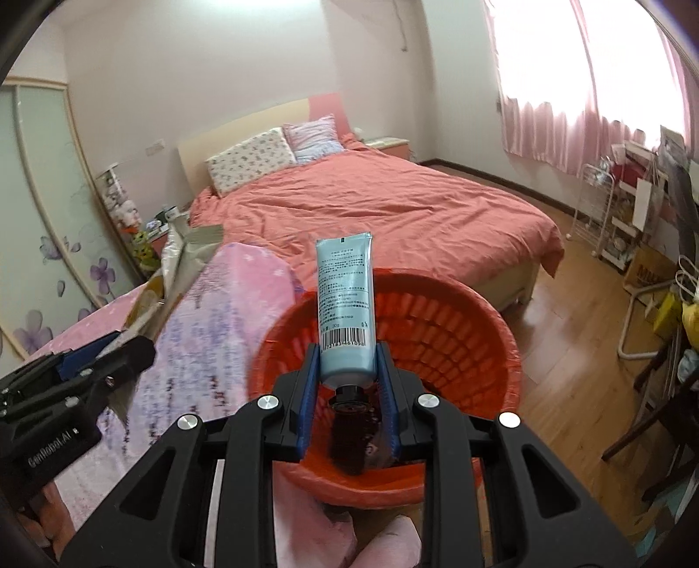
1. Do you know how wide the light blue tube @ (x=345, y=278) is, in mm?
25 millimeters
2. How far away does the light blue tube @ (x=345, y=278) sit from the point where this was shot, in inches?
5.2 inches
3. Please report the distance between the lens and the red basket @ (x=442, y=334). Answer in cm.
33.9 centimeters
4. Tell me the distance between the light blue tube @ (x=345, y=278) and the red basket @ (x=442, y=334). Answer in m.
0.252 meters
